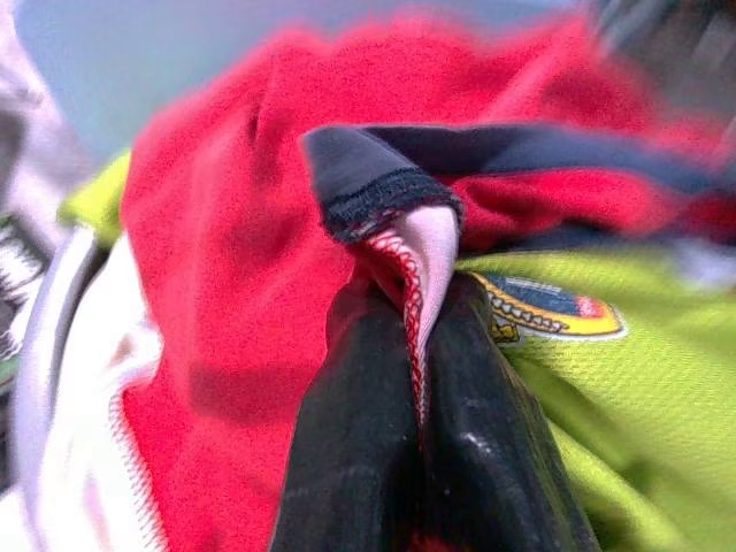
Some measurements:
shallower of the surface at (x=697, y=498) and the surface at (x=315, y=405)	The surface at (x=315, y=405).
the surface at (x=185, y=326) distance from lens	0.107 metres.
range to the surface at (x=530, y=200)	0.102 metres.
camera-to-surface at (x=626, y=329) distance	0.091 metres.
